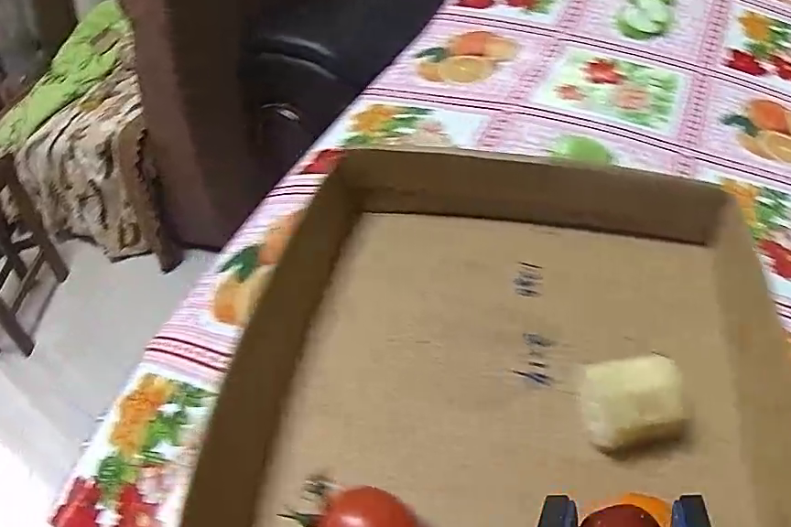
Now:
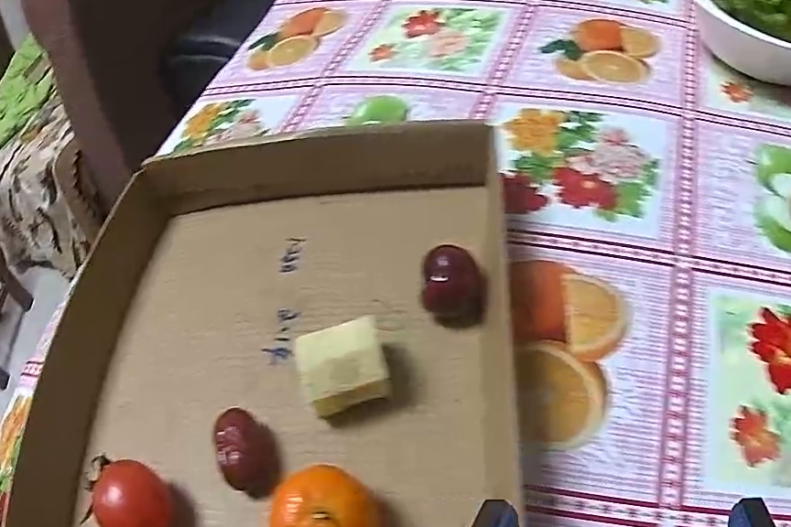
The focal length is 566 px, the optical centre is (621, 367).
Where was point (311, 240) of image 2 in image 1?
[545, 268]
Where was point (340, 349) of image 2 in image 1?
[641, 383]
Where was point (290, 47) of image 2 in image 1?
[463, 65]
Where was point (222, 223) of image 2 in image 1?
[430, 231]
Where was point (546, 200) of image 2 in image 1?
[760, 269]
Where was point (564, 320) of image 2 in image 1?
out of view
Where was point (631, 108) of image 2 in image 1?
out of view
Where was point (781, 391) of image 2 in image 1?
out of view
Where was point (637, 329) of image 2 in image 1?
out of view
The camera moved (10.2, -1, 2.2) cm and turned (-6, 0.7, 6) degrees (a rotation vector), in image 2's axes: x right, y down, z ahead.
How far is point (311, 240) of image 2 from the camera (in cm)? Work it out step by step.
In image 1: (545, 268)
Lens distortion: too large to triangulate
Depth ≈ 23.4 cm
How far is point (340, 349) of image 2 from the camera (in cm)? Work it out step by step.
In image 1: (641, 383)
Lens distortion: too large to triangulate
Depth ≈ 17.8 cm
